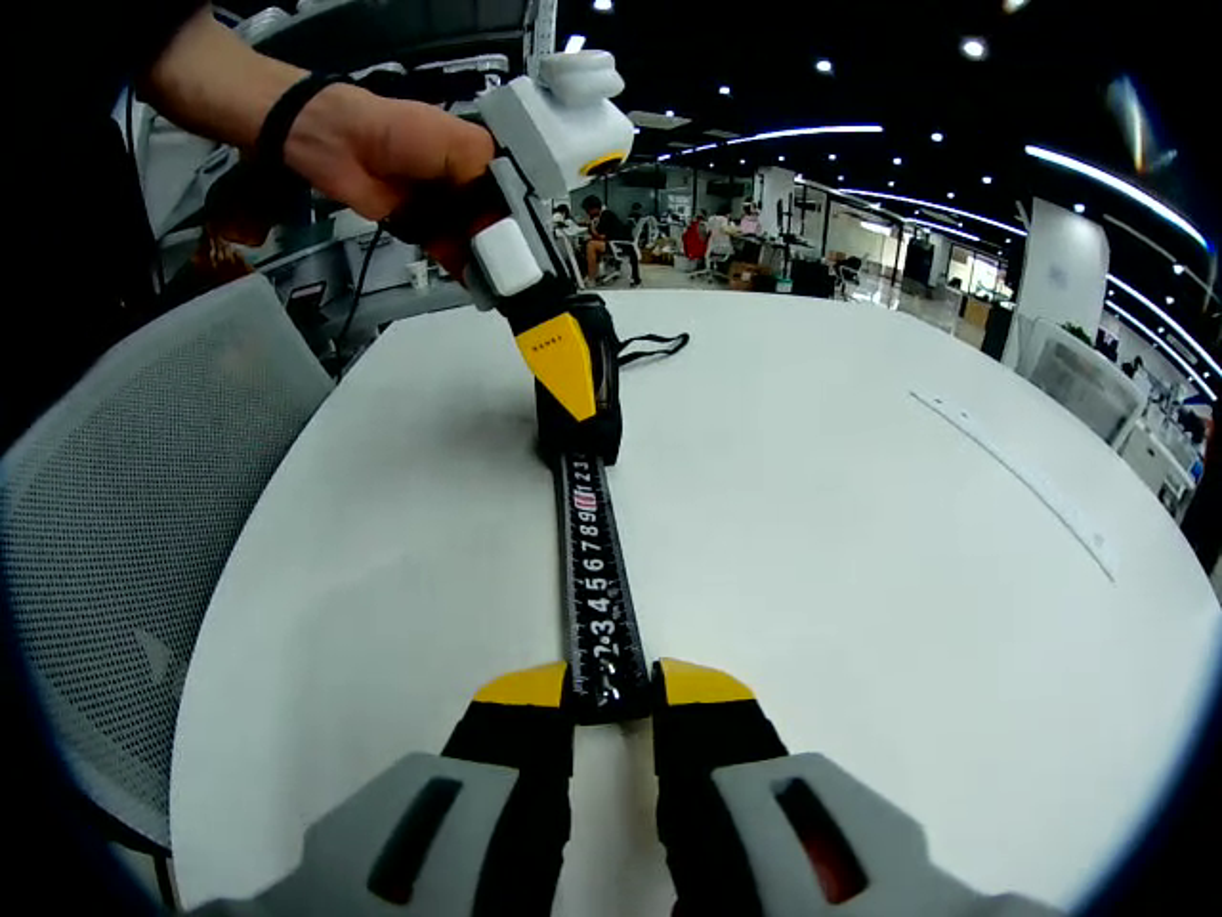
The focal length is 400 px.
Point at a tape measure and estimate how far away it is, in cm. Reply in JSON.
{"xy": [608, 669], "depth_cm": 11.3}
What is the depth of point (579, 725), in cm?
10.8
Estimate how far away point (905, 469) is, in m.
0.233
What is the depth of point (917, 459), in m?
0.244
